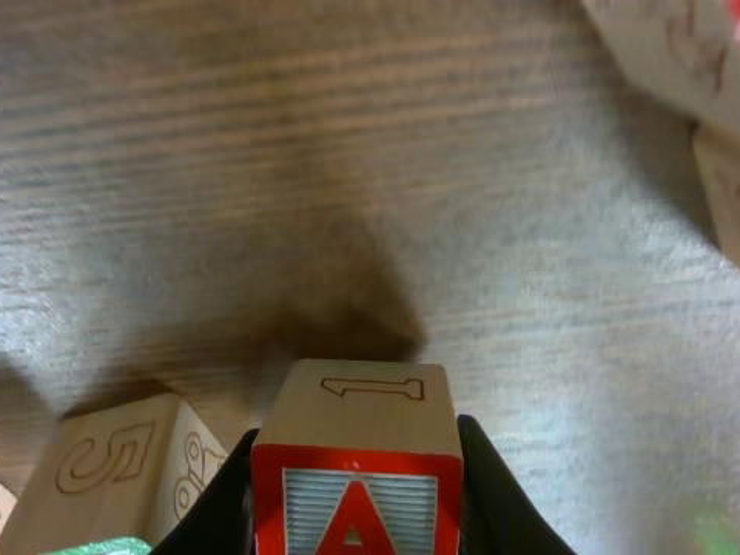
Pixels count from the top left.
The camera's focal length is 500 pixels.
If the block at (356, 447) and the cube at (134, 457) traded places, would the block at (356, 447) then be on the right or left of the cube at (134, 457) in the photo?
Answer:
left
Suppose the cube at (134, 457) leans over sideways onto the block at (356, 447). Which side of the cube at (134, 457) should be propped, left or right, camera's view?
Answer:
right
